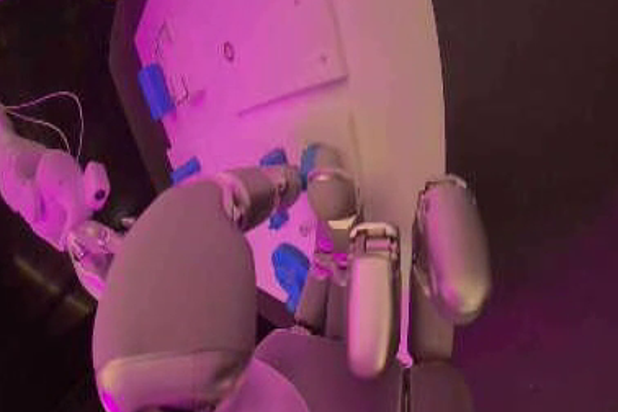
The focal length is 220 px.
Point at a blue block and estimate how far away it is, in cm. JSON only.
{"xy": [159, 102], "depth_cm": 25.8}
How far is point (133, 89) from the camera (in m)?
0.41
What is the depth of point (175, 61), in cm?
19.7
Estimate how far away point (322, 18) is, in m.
0.10
